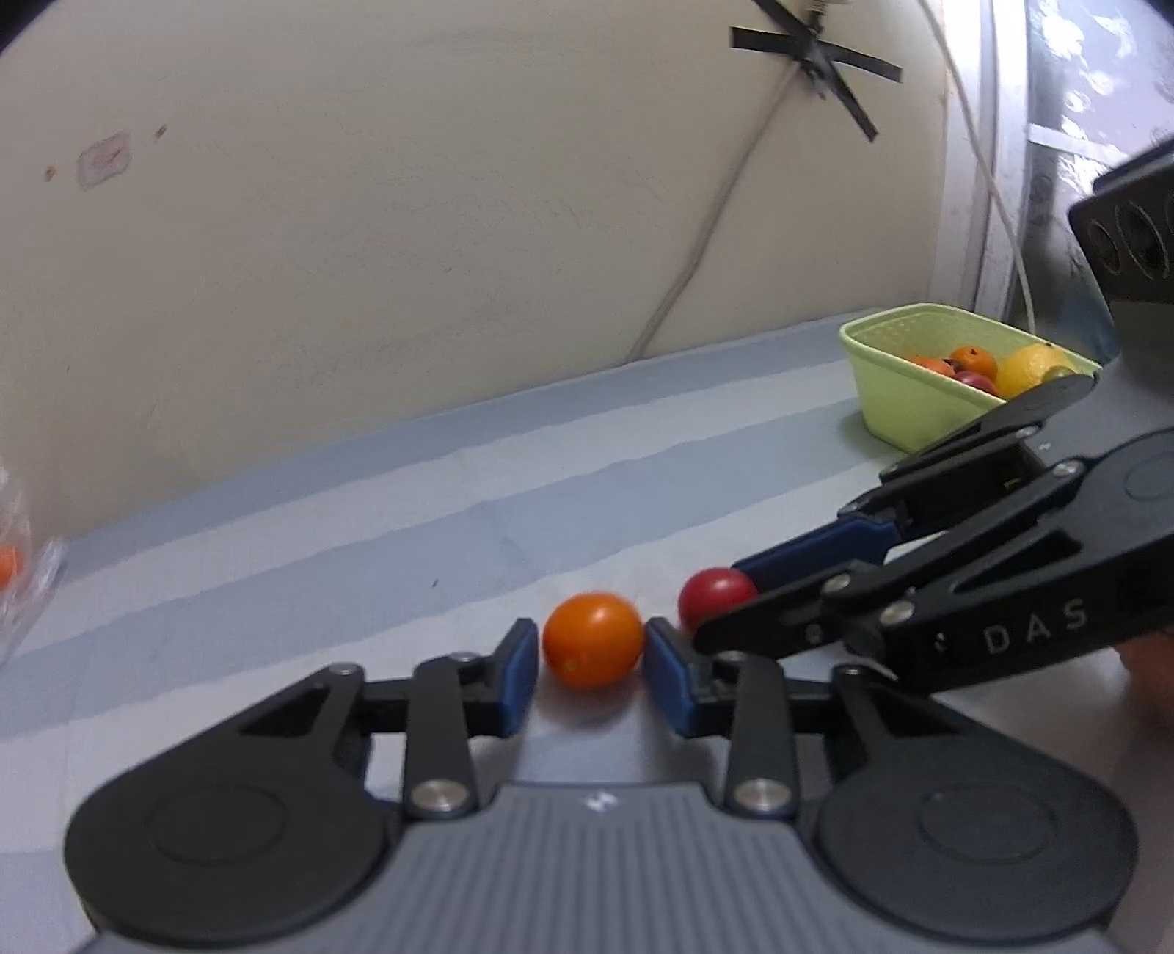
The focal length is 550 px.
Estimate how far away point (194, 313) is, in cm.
22.7
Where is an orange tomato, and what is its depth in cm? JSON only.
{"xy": [593, 637], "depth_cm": 13.6}
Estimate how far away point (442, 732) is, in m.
0.08
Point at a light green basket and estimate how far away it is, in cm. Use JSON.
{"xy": [910, 405], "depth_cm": 23.2}
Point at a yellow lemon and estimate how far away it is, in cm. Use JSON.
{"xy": [1025, 369], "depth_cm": 22.9}
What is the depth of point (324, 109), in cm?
20.7
